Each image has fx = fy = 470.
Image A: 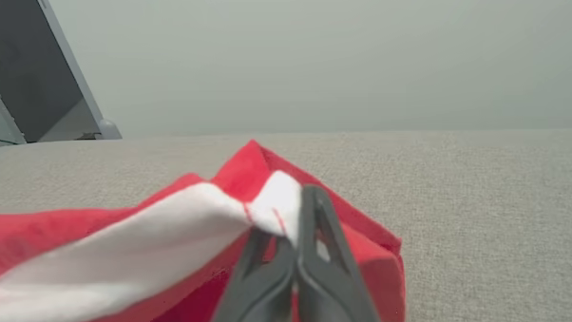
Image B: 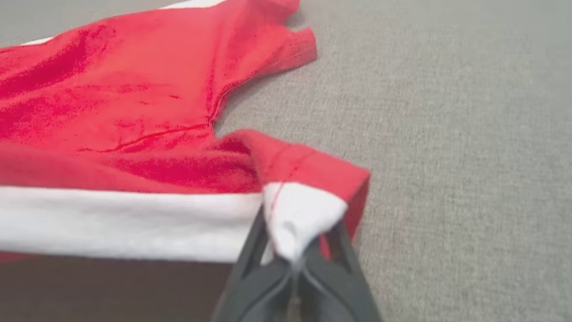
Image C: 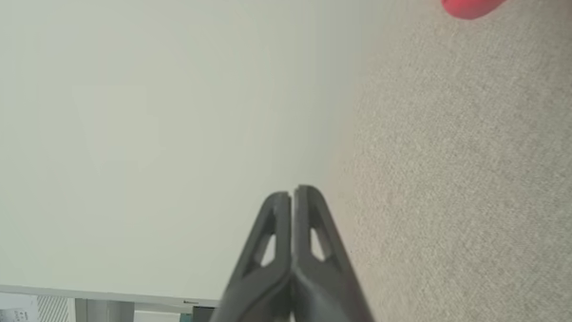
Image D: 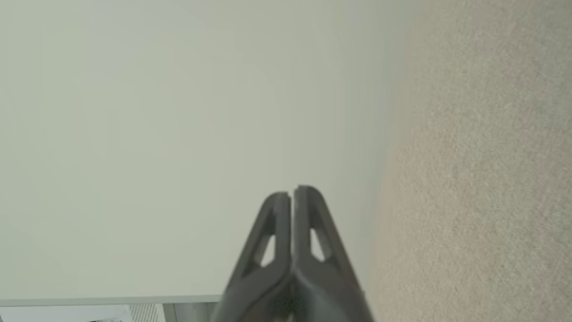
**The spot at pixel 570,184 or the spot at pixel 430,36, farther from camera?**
The spot at pixel 430,36

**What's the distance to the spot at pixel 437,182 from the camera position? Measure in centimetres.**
33.2 cm

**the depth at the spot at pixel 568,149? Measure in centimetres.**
19.5 cm

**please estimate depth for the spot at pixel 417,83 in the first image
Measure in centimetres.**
68.3 cm

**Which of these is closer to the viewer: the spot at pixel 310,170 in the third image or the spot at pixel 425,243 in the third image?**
The spot at pixel 425,243 in the third image

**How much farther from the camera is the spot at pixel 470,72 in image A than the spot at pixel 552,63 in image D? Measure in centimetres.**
44.3 cm

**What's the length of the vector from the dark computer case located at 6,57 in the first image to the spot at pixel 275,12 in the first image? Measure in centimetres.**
93.9 cm

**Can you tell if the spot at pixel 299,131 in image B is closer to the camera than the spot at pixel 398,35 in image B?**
Yes

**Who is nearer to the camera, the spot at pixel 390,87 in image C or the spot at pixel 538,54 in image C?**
The spot at pixel 538,54 in image C

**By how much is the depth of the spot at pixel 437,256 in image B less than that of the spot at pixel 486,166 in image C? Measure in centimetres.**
3.6 cm

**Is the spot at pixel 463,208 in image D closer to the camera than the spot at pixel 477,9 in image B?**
Yes

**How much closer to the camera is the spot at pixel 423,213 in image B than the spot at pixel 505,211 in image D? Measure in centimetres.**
4.0 cm

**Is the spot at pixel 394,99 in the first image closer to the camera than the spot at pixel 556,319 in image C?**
No

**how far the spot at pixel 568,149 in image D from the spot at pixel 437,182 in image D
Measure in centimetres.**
13.9 cm

